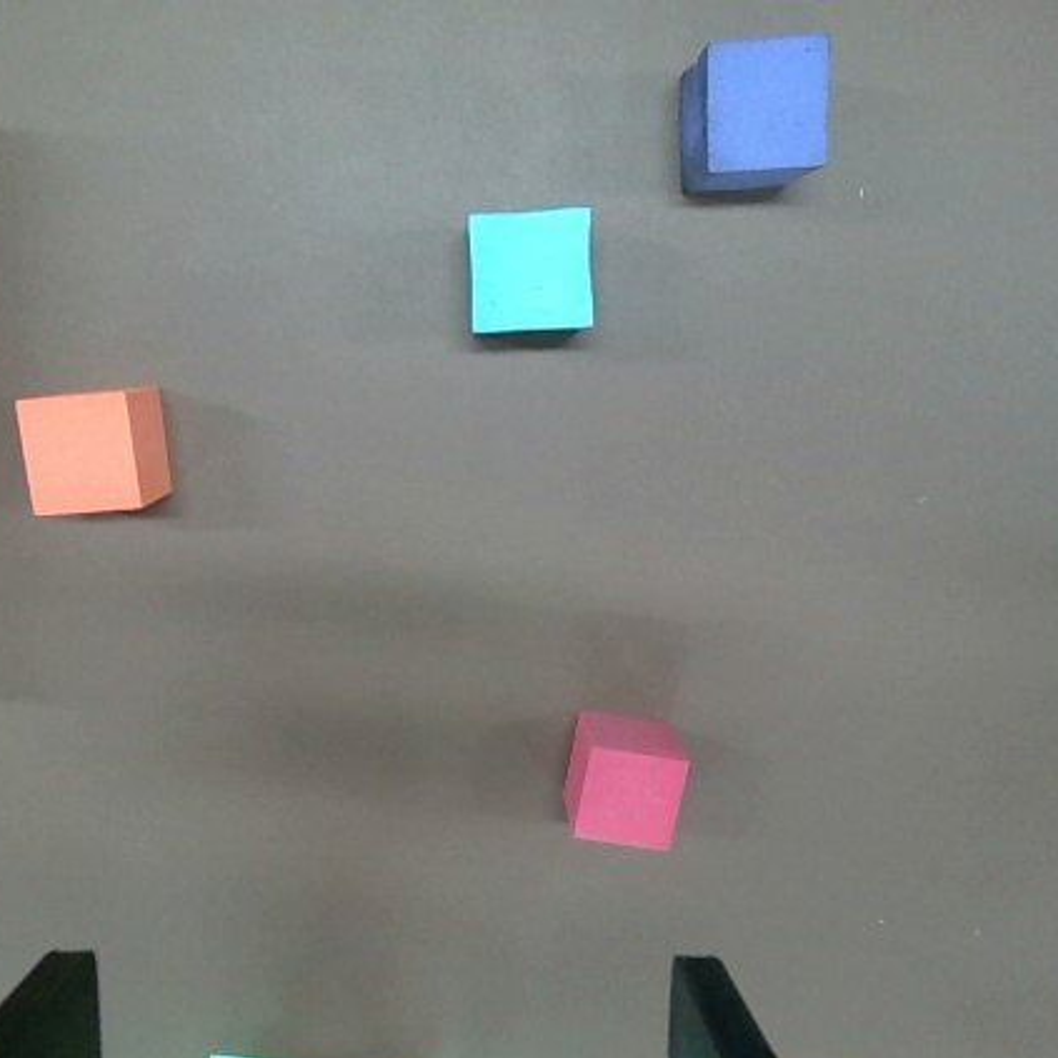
depth to the light sky-blue foam cube at (529,256) (inches) = 19.2
depth to the block at (96,448) (inches) = 20.2
distance the light sky-blue foam cube at (529,256) to the block at (96,448) (inches) = 9.7
